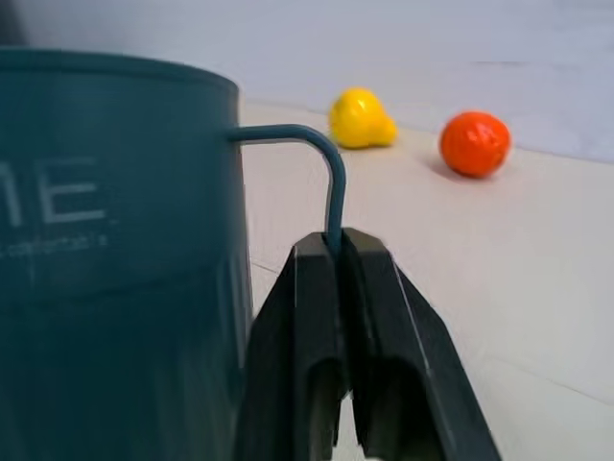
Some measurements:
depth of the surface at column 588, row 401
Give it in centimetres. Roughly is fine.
The surface at column 588, row 401 sits about 19 cm away.
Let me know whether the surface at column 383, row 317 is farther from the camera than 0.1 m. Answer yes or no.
no
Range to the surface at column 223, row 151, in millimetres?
Roughly 86 mm from the viewpoint.
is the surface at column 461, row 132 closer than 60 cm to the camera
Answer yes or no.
yes
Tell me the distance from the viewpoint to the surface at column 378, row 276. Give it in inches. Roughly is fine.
3 in.
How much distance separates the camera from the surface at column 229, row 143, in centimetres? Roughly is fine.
Maybe 9 cm.
